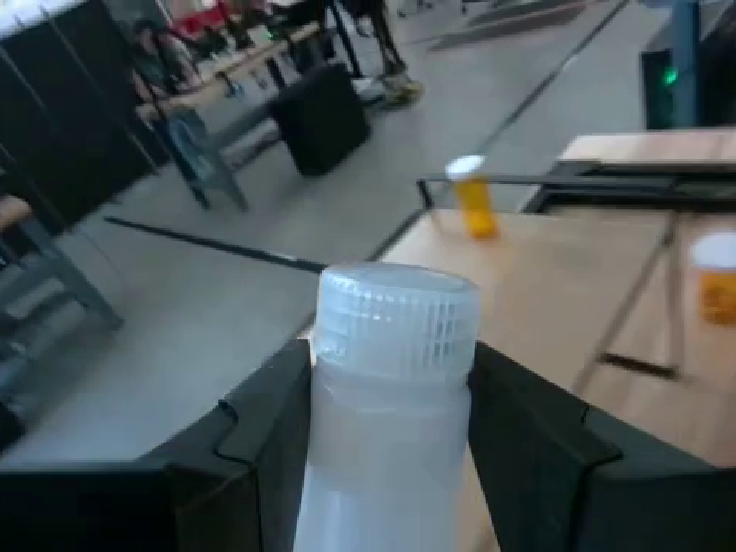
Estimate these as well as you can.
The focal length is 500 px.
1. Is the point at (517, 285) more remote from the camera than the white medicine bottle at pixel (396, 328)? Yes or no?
Yes.
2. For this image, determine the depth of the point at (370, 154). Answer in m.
~3.32 metres.
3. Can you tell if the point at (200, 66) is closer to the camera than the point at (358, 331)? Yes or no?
No.
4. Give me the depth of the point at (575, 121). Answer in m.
~2.59 metres.
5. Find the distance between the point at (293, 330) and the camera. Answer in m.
~2.08 metres.
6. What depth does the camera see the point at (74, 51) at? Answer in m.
~3.78 metres.
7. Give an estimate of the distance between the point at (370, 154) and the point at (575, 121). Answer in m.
~1.28 metres.
